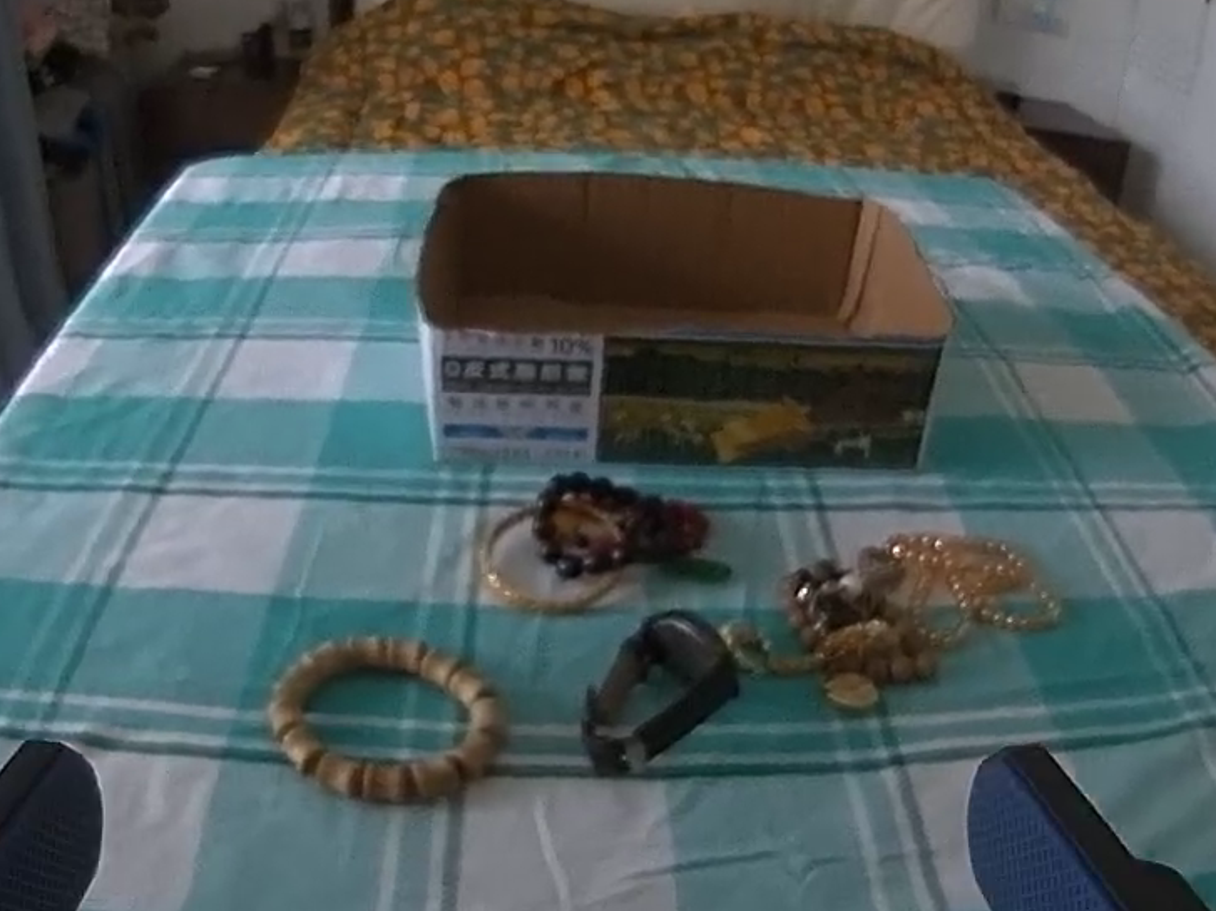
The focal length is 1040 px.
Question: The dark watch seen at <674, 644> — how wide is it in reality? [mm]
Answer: The dark watch seen at <674, 644> is approximately 68 mm in width.

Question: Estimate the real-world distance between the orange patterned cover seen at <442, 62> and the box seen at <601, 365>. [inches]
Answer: In the real scene, the orange patterned cover seen at <442, 62> and the box seen at <601, 365> are separated by 74.7 in, point to point.

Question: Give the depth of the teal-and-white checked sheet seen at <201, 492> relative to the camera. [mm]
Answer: The range from the camera to the teal-and-white checked sheet seen at <201, 492> is 519 mm.

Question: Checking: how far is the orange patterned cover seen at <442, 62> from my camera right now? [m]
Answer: Along the camera's viewing axis, the orange patterned cover seen at <442, 62> is 2.202 m out.

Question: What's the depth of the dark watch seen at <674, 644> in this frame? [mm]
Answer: The depth of the dark watch seen at <674, 644> is 404 mm.

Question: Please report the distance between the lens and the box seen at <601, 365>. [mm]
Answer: Along the camera's viewing axis, the box seen at <601, 365> is 518 mm out.

